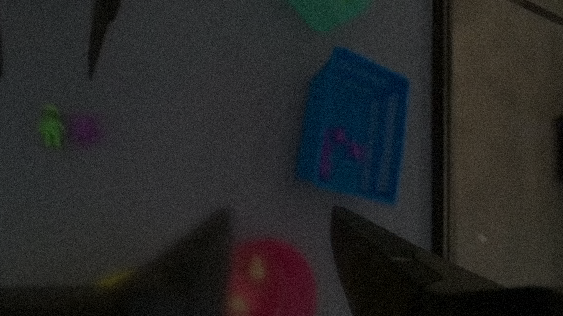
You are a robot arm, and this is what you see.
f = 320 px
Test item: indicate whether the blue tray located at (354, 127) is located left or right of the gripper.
right

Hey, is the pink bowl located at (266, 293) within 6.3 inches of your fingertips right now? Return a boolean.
False

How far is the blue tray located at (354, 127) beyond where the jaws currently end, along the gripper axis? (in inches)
11.8

